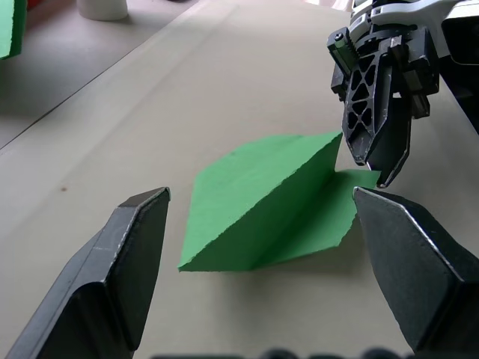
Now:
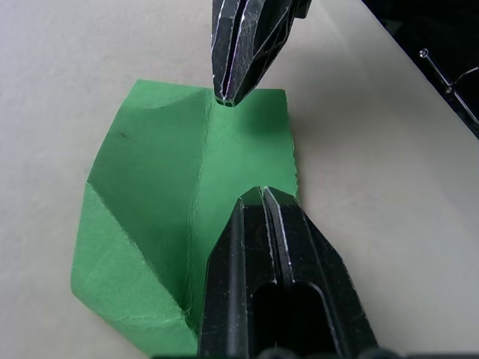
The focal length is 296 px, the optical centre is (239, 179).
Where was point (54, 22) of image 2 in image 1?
[249, 114]
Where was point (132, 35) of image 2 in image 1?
[291, 125]
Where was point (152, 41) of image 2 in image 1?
[302, 130]
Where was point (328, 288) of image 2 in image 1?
on the gripper
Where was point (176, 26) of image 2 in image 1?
[316, 121]
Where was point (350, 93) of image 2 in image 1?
[434, 181]
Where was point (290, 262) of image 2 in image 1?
on the gripper
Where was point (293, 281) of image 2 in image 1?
on the gripper
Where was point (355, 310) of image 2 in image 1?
on the gripper
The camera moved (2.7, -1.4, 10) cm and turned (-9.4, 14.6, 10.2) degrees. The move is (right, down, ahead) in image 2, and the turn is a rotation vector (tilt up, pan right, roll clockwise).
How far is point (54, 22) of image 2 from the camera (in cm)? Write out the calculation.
Match in image 1: (249, 114)
Lens distortion: small
Corrected for the turn = (249, 114) rotated by (9.4, -14.6, -10.2) degrees = (154, 64)
Disparity in x = 154 - 54 = 100 px
Pixels from centre = 154 - 239 = -85 px
Depth = (focal length * move right - pixels from centre * move ahead) / disparity = (296 * 2.7 - (-85) * 10) / 100 = (799.2 - (-850)) / 100 = 1649.2 / 100 = 16.5 cm
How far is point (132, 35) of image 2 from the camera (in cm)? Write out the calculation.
Match in image 1: (291, 125)
Lens distortion: small
Corrected for the turn = (291, 125) rotated by (9.4, -14.6, -10.2) degrees = (201, 71)
Disparity in x = 201 - 132 = 69 px
Pixels from centre = 201 - 239 = -38 px
Depth = (focal length * move right - pixels from centre * move ahead) / disparity = (296 * 2.7 - (-38) * 10) / 69 = (799.2 - (-380)) / 69 = 1179.2 / 69 = 17.1 cm
